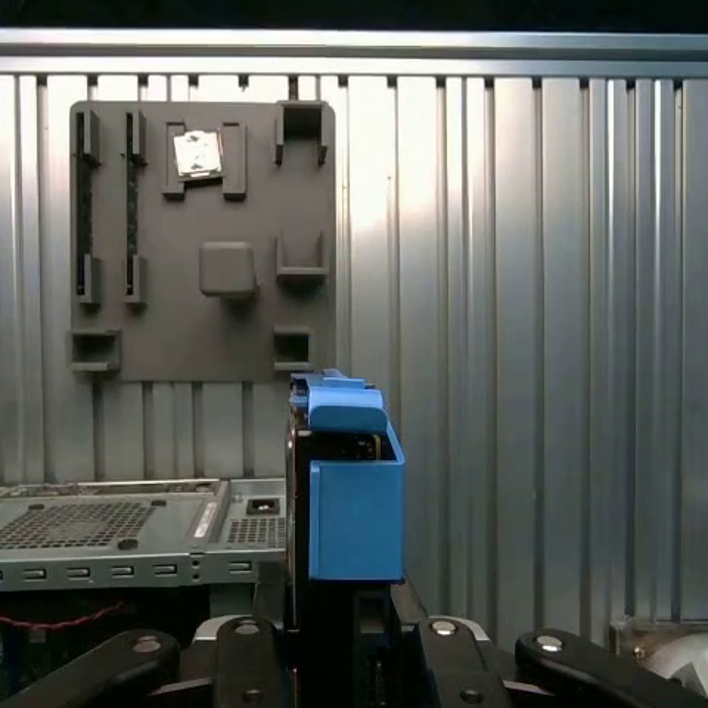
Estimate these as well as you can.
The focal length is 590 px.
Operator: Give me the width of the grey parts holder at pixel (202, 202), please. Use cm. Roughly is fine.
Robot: 20 centimetres
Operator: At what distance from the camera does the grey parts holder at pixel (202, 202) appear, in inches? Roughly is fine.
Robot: 18 inches
